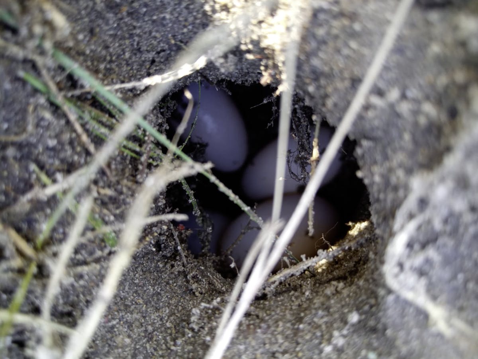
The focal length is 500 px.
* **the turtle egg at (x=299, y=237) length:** 3.3 cm
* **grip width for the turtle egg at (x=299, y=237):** 2.0 cm
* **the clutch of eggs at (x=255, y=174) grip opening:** 5.0 cm
